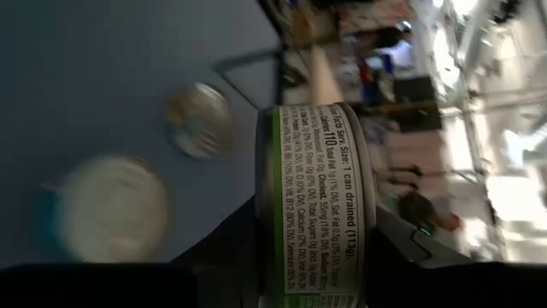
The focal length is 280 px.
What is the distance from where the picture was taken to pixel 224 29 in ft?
1.381

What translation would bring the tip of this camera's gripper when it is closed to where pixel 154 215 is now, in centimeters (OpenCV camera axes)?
(-11.1, 3.1, 12.1)

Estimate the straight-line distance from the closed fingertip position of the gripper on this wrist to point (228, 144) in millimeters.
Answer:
299

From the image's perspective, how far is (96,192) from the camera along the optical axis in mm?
189

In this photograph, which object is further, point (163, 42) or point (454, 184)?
point (454, 184)

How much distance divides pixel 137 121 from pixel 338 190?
24.1 centimetres

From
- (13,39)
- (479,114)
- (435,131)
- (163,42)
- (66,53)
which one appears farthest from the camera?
(479,114)

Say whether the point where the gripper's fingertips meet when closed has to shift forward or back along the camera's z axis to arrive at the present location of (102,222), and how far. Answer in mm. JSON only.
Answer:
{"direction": "forward", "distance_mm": 83}

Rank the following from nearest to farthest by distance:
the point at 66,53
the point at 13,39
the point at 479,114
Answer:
the point at 13,39 → the point at 66,53 → the point at 479,114

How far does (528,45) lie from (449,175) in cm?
162.5

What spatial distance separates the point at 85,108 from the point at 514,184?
412.8 cm

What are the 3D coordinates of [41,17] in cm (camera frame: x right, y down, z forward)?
(-16.7, -9.9, 19.7)

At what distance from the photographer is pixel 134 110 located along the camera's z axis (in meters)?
0.261

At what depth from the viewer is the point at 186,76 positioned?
1.093 ft

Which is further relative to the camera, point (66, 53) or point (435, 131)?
point (435, 131)

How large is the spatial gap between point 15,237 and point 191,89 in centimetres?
18.6

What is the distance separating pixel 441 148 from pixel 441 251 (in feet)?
11.709

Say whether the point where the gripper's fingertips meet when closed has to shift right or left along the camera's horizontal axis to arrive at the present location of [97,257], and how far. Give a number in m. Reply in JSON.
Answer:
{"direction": "left", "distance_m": 0.130}

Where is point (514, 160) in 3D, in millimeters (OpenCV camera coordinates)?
(2751, 56, 3147)

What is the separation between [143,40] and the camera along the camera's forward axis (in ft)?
0.912

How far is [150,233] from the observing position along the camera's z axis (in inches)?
8.89

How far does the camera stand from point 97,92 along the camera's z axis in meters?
0.229

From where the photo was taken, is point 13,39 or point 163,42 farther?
point 163,42

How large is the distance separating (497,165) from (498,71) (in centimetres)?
109.3

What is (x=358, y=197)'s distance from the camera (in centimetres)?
7.7

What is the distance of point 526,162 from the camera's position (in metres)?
3.094

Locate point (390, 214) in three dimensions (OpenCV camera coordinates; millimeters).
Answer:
(34, 17, 82)
